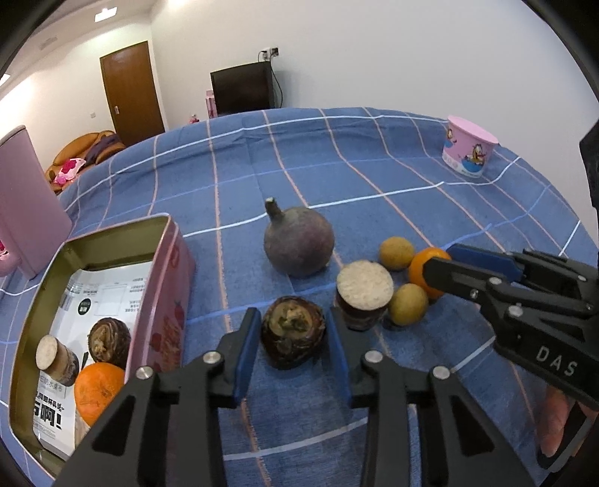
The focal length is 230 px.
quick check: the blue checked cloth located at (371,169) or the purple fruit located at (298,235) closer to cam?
The purple fruit is closer.
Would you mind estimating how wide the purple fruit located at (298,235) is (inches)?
That'd be about 1.8 inches.
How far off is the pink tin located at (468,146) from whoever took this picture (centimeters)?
25.3 centimeters, roughly.
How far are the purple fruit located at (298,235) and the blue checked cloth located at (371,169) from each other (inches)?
Approximately 7.9 inches.
